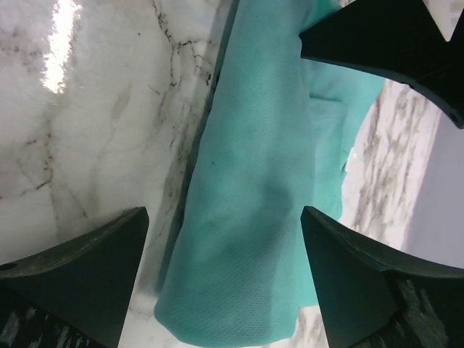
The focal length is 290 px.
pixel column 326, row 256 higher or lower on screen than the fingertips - Lower.
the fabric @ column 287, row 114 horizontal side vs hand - Right.
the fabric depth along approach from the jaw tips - 5.7 cm.
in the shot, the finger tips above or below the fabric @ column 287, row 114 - Below.
